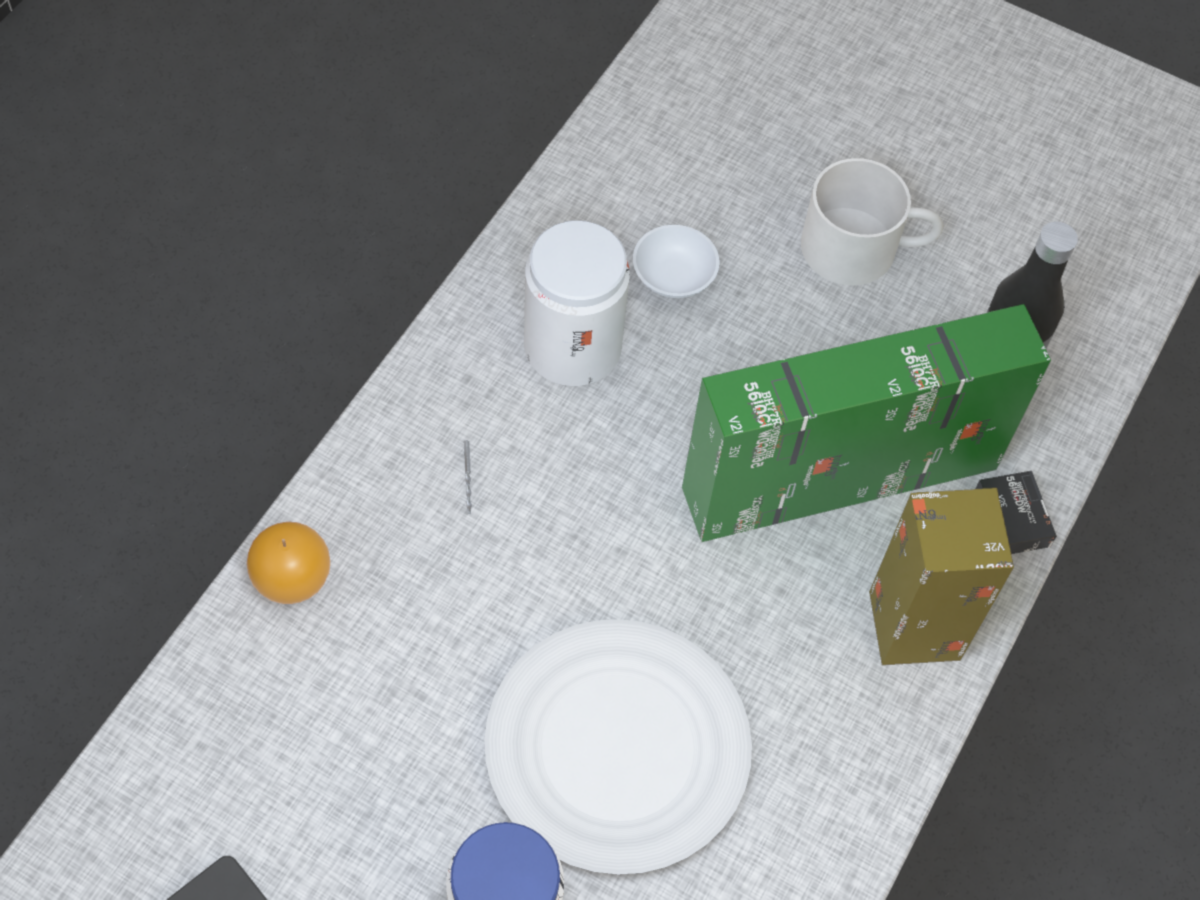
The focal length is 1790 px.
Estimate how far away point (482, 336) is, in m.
1.650
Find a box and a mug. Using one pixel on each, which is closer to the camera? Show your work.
Box: pixel (940, 575), depth ≈ 135.7 cm
Mug: pixel (863, 211), depth ≈ 173.7 cm
Depths: 135.7 < 173.7
Answer: box
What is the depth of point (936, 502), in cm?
137.9
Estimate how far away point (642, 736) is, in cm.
146.3
